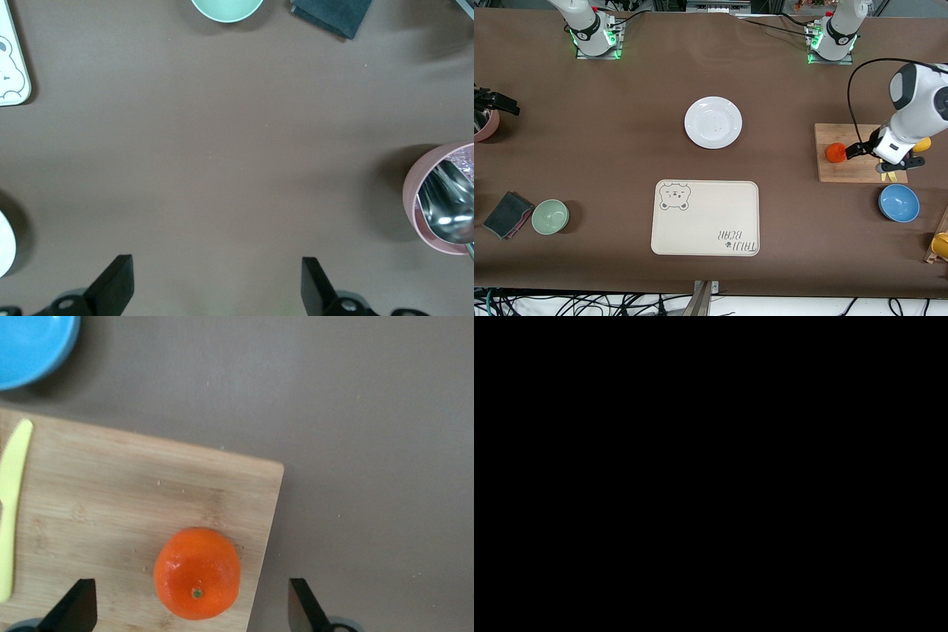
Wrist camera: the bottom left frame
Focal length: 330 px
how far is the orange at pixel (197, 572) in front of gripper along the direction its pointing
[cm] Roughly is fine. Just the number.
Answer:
9
